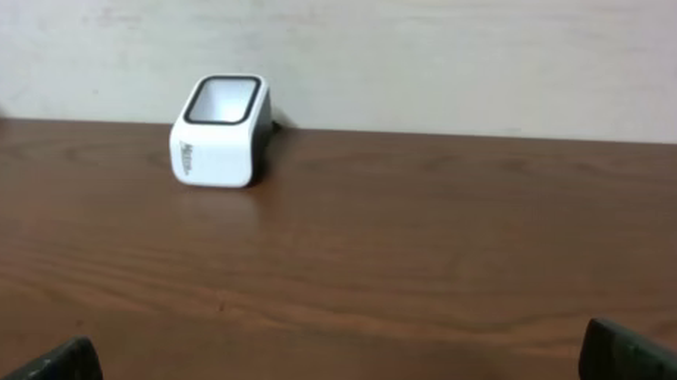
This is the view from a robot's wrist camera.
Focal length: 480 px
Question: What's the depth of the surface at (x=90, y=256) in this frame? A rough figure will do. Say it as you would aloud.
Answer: sixteen inches

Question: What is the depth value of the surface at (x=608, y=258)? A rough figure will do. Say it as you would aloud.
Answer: fifteen inches

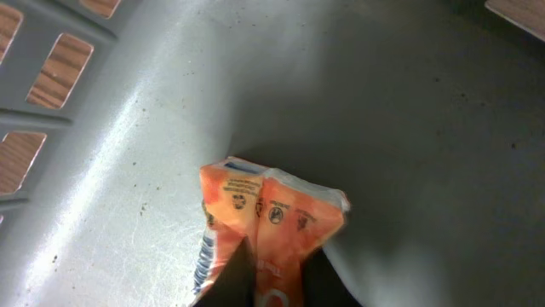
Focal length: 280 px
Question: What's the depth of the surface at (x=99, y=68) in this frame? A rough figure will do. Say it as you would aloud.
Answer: four inches

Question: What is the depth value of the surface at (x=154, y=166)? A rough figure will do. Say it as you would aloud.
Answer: four inches

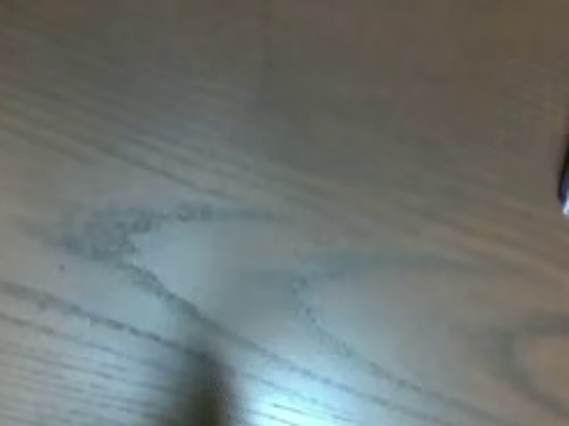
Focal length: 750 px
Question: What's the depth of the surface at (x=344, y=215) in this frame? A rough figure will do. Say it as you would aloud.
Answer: fourteen inches

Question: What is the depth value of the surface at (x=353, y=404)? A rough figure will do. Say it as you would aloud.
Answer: fifteen inches

